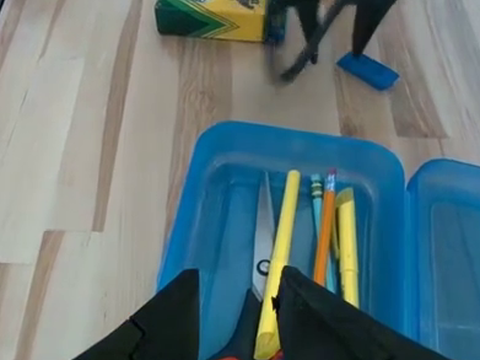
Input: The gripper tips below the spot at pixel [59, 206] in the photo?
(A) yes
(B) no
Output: A
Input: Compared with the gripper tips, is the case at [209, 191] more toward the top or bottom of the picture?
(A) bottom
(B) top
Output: B
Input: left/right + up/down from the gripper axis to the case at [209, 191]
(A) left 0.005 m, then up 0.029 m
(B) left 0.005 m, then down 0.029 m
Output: B
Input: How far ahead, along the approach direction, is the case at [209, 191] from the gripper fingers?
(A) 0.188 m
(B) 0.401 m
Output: A
